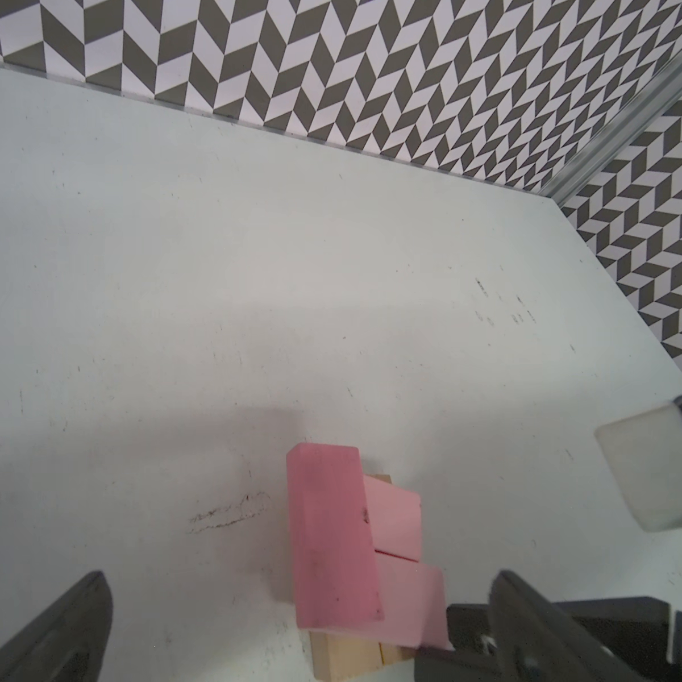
**Question:** find the forward offset of the pink slab at (336, 576) from the fingertips along the tool axis
**Answer:** 3.4 centimetres

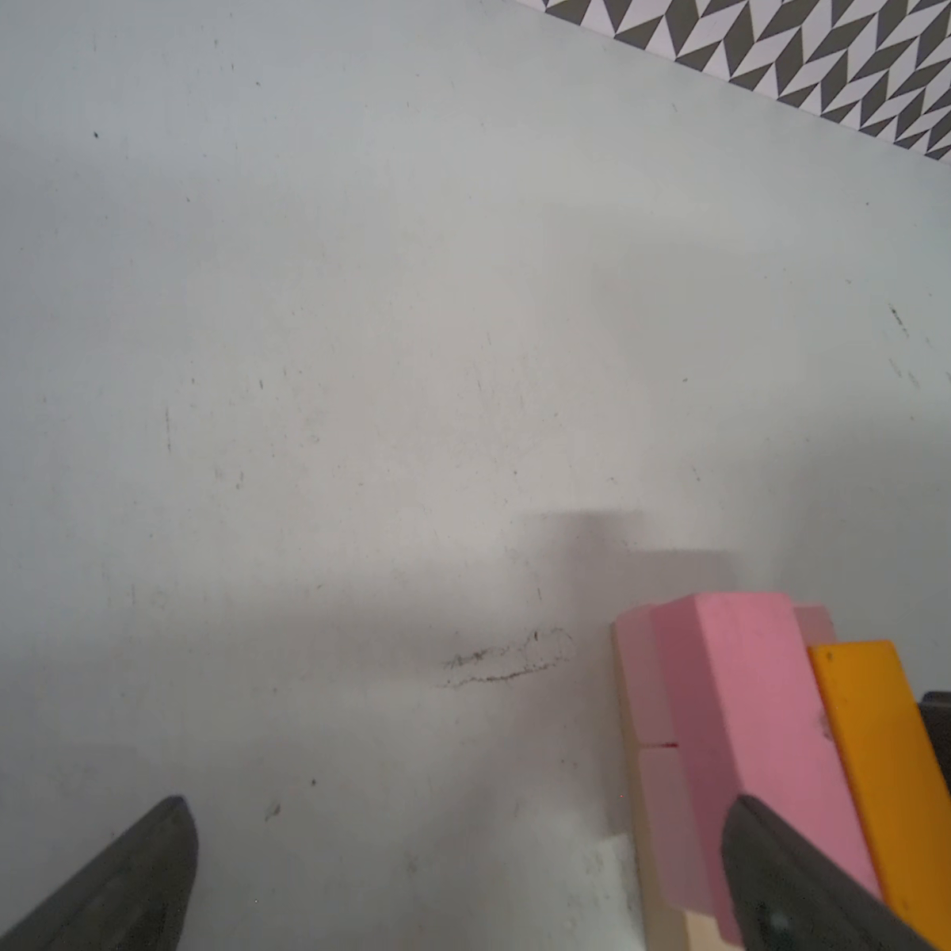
**Question:** find the forward offset of the pink slab at (741, 688) from the fingertips along the tool axis
**Answer:** 2.4 centimetres

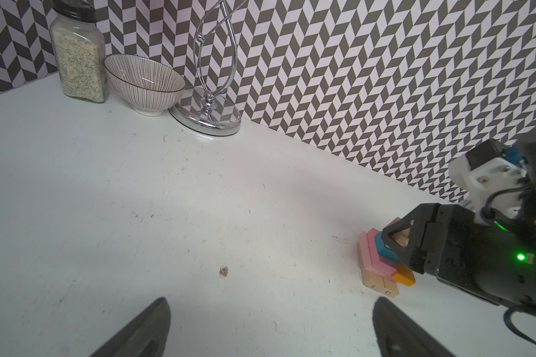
**Question:** find the forward offset of the striped bowl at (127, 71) from the fingertips along the tool axis
**Answer:** 34.3 centimetres

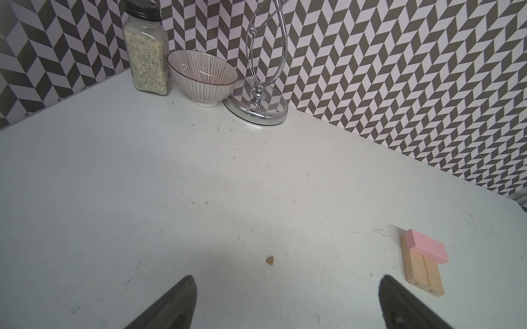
**Question:** find the forward offset of the striped bowl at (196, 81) from the fingertips along the tool axis
**Answer:** 27.0 centimetres

